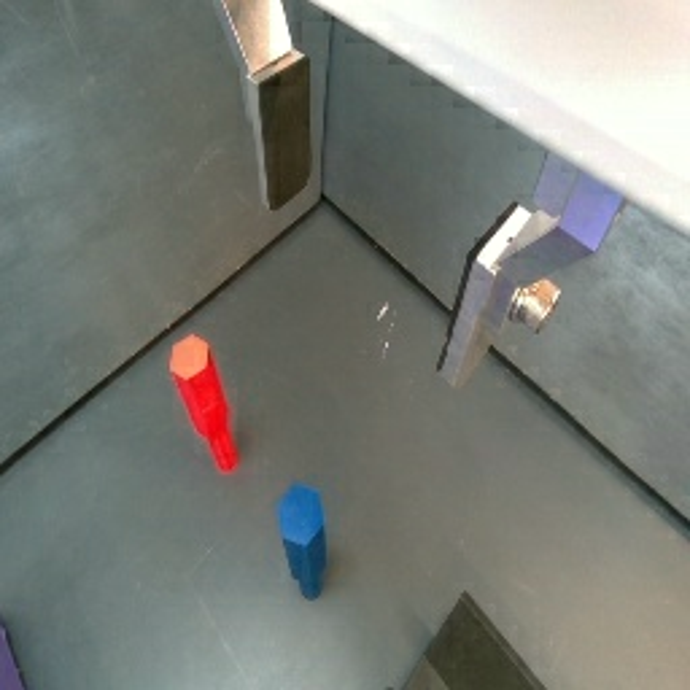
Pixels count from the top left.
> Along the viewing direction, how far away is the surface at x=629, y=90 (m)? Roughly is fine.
0.06 m
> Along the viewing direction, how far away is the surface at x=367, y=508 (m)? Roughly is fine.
0.30 m
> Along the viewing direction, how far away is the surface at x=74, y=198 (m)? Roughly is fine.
0.32 m
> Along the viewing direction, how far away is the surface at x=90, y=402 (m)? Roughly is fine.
0.34 m
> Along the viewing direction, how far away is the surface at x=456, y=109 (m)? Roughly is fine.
0.34 m
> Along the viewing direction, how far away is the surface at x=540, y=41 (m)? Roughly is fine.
0.07 m
